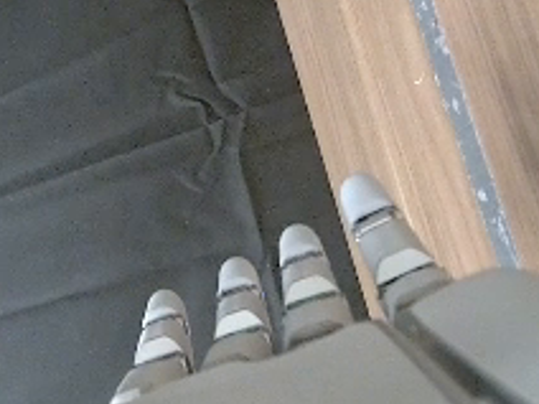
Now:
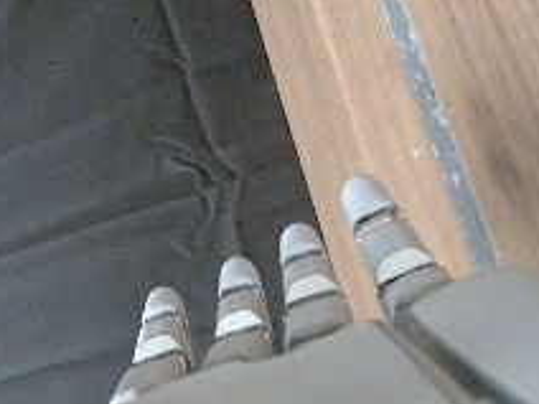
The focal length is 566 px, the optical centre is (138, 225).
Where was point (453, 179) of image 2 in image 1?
[453, 105]
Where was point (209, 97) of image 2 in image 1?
[213, 30]
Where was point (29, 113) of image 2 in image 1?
[32, 50]
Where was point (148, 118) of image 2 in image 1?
[152, 52]
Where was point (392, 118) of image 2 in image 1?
[396, 47]
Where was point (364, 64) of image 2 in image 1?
out of view
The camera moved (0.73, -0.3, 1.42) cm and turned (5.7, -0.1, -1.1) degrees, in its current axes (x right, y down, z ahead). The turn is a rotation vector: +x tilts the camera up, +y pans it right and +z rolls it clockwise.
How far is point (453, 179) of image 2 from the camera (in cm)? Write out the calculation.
Same point in image 1: (453, 105)
Lens distortion: small, but non-square pixels can throw off triangulation
Estimated depth: about 23.6 cm
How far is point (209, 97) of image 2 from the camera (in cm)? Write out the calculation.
Same point in image 1: (213, 30)
Lens distortion: small, but non-square pixels can throw off triangulation
Estimated depth: about 54.1 cm
